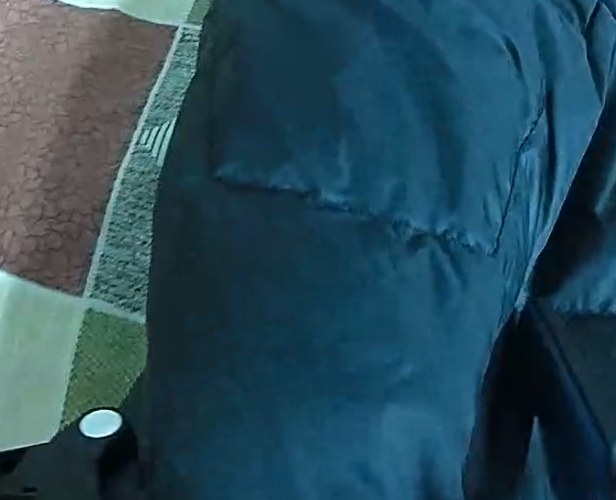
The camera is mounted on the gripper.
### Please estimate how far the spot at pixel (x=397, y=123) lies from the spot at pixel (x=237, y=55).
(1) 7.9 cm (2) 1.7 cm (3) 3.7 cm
(3)

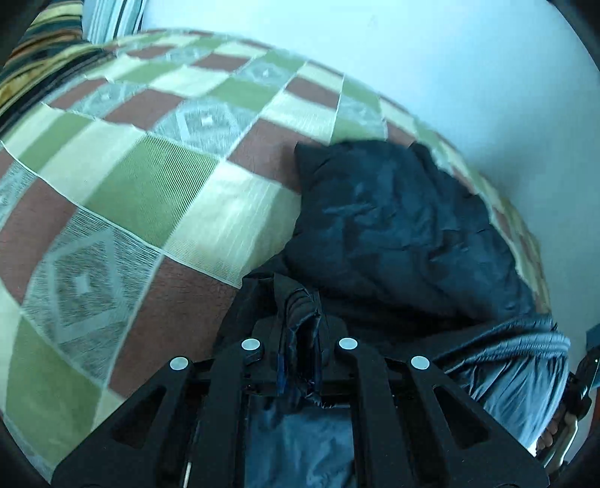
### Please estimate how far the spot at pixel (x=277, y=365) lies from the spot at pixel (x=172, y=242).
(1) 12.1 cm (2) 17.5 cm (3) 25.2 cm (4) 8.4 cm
(1)

